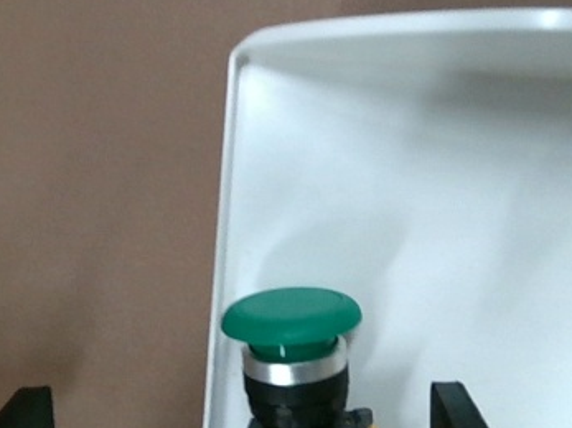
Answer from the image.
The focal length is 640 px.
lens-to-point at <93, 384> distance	29.2 centimeters.
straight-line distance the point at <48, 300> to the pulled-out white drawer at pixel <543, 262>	20.9 centimeters.
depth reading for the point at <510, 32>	13.3 centimeters.
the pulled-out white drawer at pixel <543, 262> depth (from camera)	19.1 centimeters.
